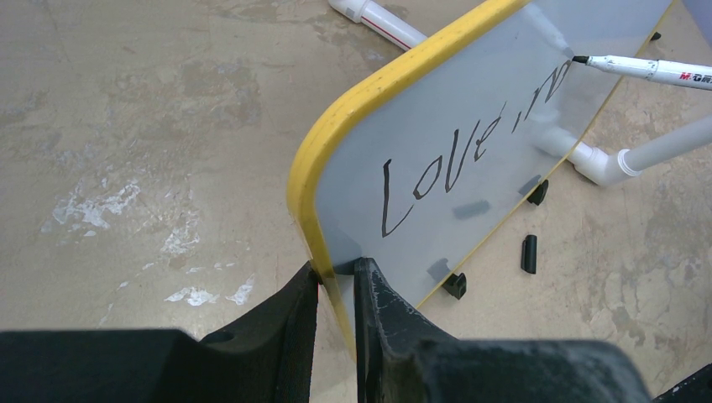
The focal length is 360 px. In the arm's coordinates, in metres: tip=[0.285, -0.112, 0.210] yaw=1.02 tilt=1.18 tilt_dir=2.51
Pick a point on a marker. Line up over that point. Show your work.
Marker: at (661, 71)
Spot straight below the gripper: (342, 263)
Offset right in the image ~ 0.142 m
Offset up in the image ~ 0.090 m
Image right, in the arm's axes = (cos(yaw), sin(yaw)) = (cos(1.02), sin(1.02)) = (0.523, 0.852)
Image up, in the arm's axes = (-sin(yaw), cos(yaw)) = (-0.852, 0.523)
Move = offset right * image right + offset up * image up = 0.142 * (0.523, 0.852) + 0.090 * (-0.852, 0.523) = (-0.002, 0.168) m
New position = tip + move = (0.285, -0.112) + (-0.002, 0.168) = (0.283, 0.056) m
Length of the move = sqrt((-0.002)**2 + 0.168**2) = 0.168 m
Lined up before the move (within 0.02 m)? 0.168 >= 0.02, so no
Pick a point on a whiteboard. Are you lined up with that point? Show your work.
Whiteboard: at (431, 153)
Spot straight below the gripper: (342, 263)
Offset right in the image ~ 0.025 m
Offset up in the image ~ 0.034 m
Image right, in the arm's axes = (cos(yaw), sin(yaw)) = (cos(1.02), sin(1.02)) = (0.523, 0.852)
Image up, in the arm's axes = (-sin(yaw), cos(yaw)) = (-0.852, 0.523)
Move = offset right * image right + offset up * image up = 0.025 * (0.523, 0.852) + 0.034 * (-0.852, 0.523) = (-0.016, 0.039) m
New position = tip + move = (0.285, -0.112) + (-0.016, 0.039) = (0.269, -0.073) m
Length of the move = sqrt((-0.016)**2 + 0.039**2) = 0.042 m
Lined up (within 0.02 m)? 0.042 >= 0.02, so no
